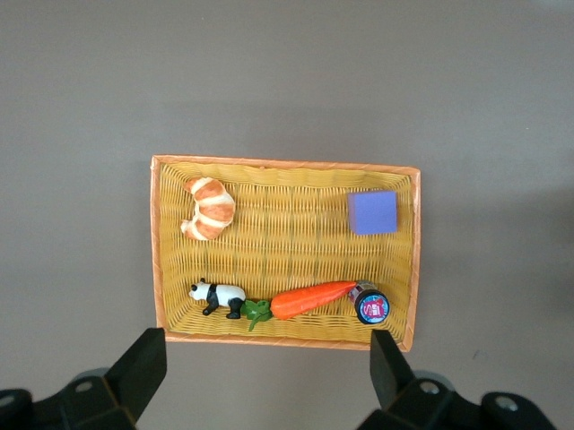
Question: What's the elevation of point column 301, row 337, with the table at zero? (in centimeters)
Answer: 5.3 centimetres

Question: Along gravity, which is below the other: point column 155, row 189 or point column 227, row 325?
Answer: point column 227, row 325

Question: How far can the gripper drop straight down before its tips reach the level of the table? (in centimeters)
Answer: 41.5 centimetres

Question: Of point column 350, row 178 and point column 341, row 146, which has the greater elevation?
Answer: point column 350, row 178

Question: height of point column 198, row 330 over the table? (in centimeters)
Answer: 4.9 centimetres

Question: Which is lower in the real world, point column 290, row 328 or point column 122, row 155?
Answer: point column 122, row 155

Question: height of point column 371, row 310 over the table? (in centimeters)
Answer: 8.9 centimetres

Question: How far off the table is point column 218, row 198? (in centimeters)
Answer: 4.7 centimetres

